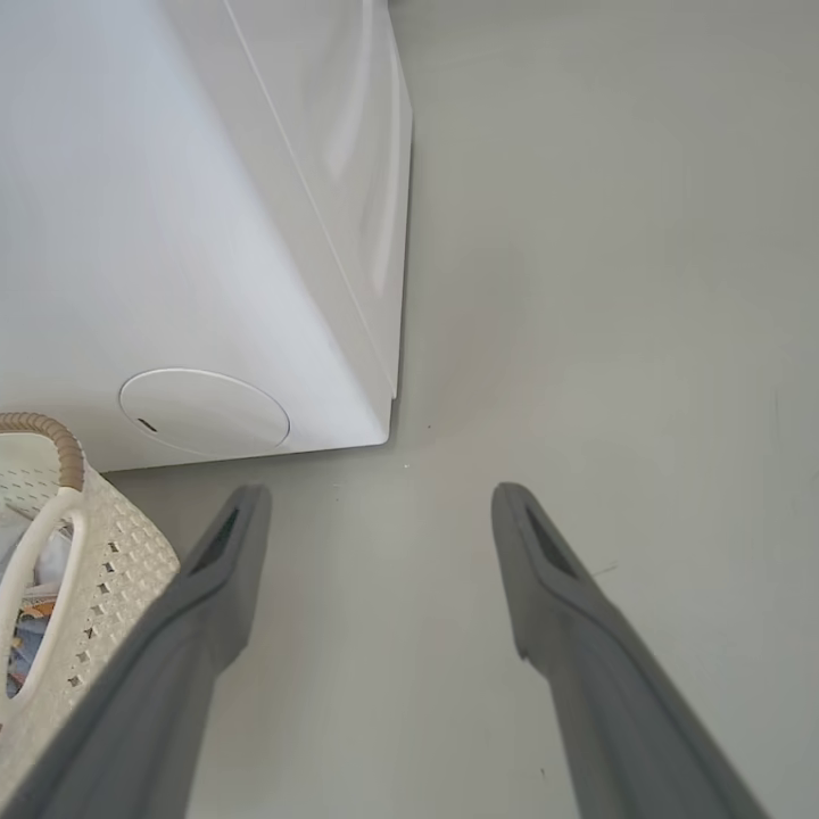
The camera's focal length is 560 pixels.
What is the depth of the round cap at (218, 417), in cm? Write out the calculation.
Actual size ≈ 11.0 cm
Endpoints: (121, 386), (285, 440)
Size in the image = sqrt((285 - 121)^2 + (440 - 386)^2) = 173 px
Distance = focal length * actual size / size in the image = 560 * 11.0 / 173 = 35.6 cm
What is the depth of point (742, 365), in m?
0.345
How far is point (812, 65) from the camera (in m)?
0.456
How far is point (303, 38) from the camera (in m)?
0.278
